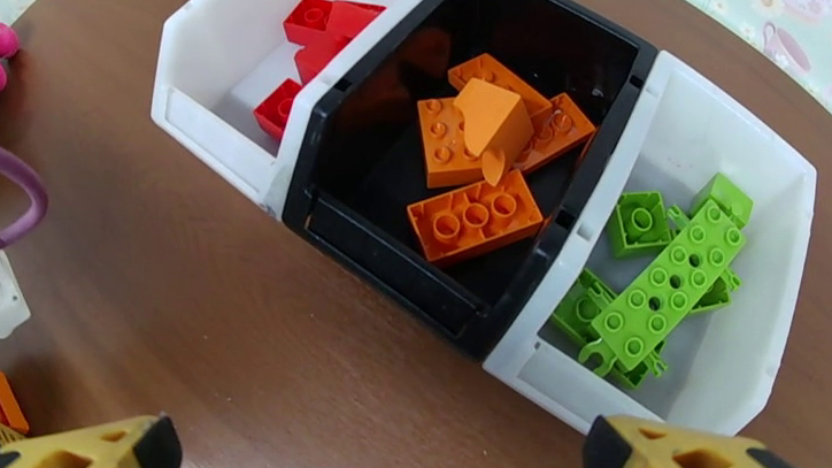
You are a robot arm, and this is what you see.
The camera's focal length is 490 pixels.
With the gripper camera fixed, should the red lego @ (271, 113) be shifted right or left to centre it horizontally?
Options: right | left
right

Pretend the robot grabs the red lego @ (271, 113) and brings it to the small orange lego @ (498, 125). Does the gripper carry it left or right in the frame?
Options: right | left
right

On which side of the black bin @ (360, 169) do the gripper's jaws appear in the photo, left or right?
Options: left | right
right

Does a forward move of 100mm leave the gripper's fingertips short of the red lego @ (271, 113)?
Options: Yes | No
Yes

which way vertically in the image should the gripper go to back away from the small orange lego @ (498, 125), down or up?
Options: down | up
down

